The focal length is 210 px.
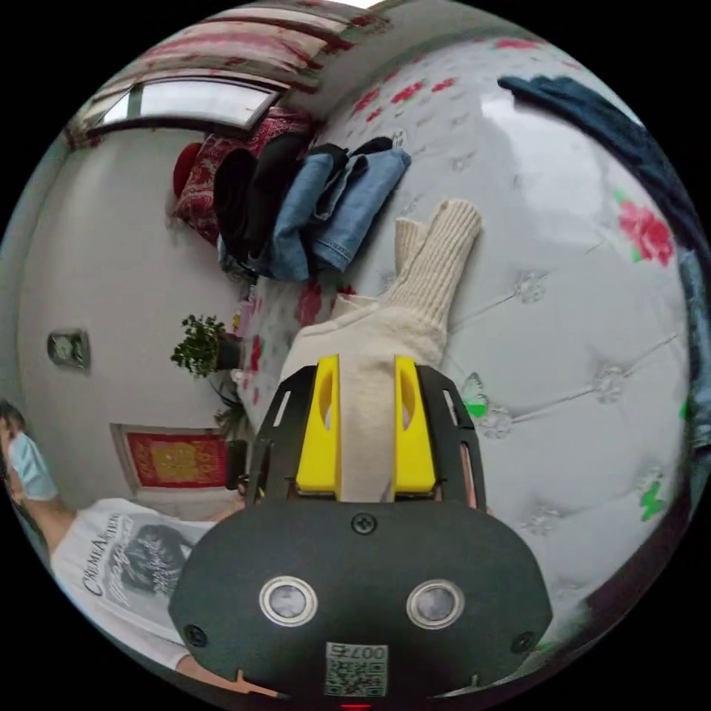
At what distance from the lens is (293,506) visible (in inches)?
1.89

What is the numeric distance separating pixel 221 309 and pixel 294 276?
1.601 metres

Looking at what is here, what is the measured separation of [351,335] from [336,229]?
8.06 inches

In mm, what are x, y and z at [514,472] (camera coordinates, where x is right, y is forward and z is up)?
(157, 156, -108)

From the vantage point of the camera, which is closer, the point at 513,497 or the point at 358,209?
the point at 513,497

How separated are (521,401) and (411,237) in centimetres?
22.3

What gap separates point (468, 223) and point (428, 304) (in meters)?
0.119

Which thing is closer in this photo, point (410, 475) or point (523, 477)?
point (410, 475)

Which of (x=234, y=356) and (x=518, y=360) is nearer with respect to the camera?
(x=518, y=360)

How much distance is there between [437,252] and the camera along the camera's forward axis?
20.6 centimetres

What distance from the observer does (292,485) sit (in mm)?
60

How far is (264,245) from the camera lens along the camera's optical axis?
11.42 inches

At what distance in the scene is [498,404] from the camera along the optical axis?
0.607 feet

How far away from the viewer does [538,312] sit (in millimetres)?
161

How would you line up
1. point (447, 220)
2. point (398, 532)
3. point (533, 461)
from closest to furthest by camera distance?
point (398, 532), point (533, 461), point (447, 220)

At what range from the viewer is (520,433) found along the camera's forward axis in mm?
162

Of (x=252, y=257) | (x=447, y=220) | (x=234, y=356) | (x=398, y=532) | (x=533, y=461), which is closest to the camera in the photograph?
(x=398, y=532)

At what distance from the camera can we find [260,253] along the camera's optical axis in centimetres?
29.9

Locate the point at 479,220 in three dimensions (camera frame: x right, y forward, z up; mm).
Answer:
(153, 198, 178)

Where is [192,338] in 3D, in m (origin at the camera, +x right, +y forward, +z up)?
(-1.010, 1.048, 0.157)

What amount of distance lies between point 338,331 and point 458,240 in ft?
0.657

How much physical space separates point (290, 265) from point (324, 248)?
0.068 meters

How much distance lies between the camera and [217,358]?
114.5cm
